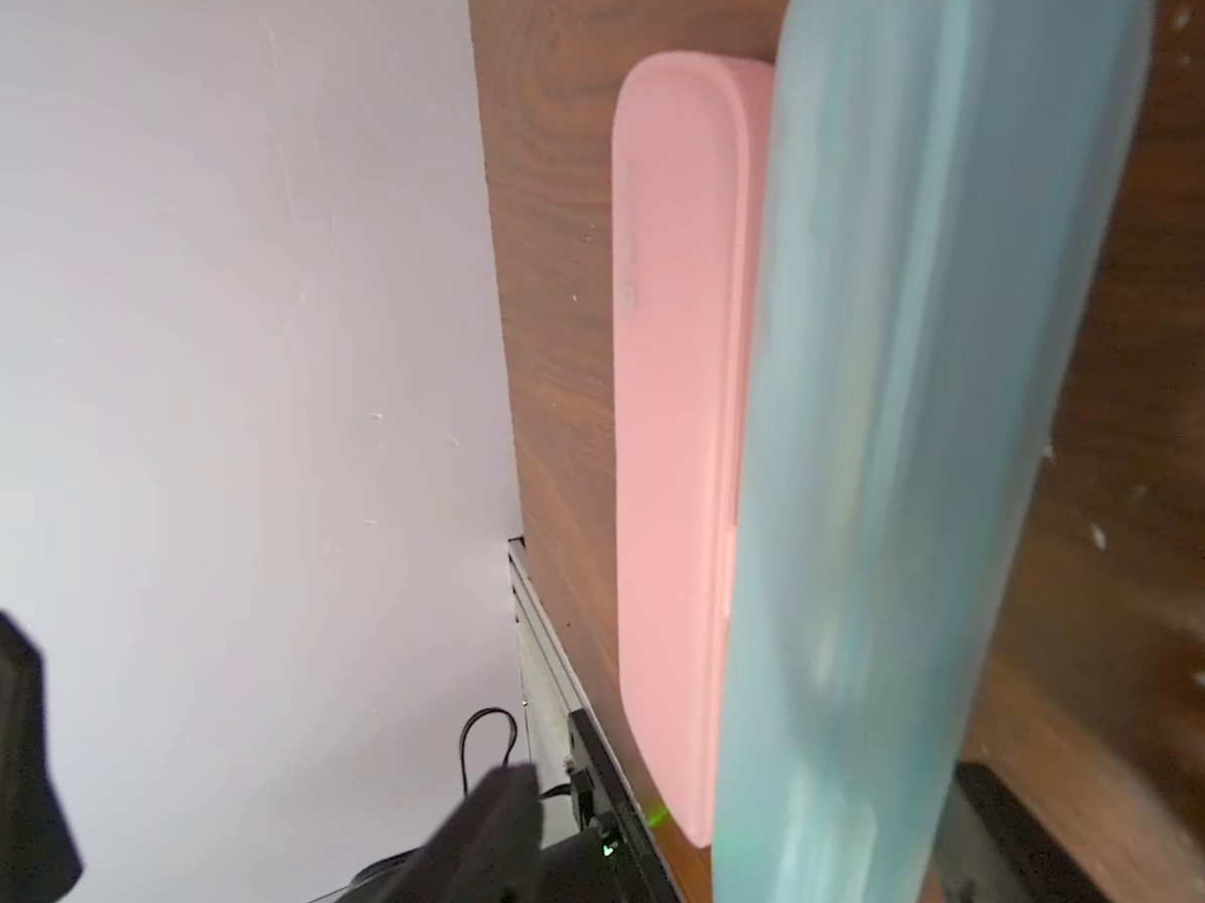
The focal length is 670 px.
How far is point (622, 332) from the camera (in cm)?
20.1
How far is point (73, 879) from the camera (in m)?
0.168
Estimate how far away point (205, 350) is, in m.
0.465
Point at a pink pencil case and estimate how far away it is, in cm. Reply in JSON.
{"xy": [692, 105], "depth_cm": 14.5}
